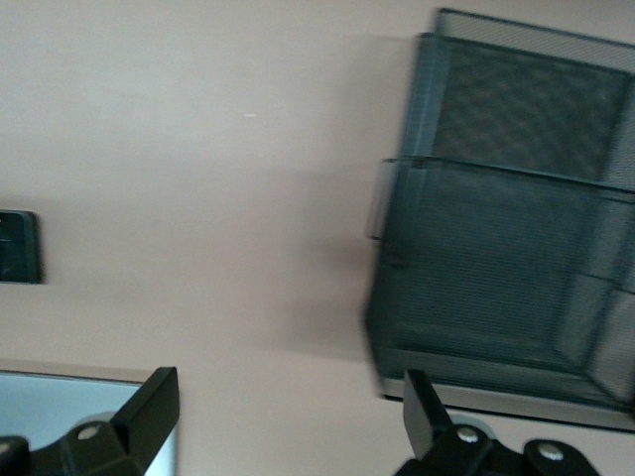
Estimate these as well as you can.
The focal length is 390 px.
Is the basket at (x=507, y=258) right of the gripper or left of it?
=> Right
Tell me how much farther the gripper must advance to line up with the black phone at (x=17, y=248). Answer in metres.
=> 0.28m
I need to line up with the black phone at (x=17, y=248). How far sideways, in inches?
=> 13in left
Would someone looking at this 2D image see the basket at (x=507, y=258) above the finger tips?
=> Yes
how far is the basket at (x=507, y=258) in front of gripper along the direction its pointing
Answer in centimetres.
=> 27cm
